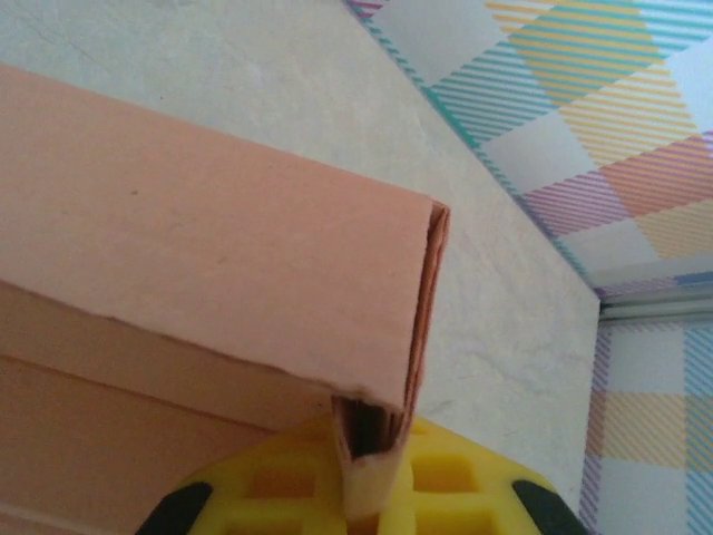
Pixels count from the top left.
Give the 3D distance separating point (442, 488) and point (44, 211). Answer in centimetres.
8.3 cm
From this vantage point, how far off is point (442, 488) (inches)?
2.8 in
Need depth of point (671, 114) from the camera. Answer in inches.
15.1 in
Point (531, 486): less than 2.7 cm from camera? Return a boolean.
False
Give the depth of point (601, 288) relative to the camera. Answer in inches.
24.3 in
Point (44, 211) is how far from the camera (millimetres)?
75 mm
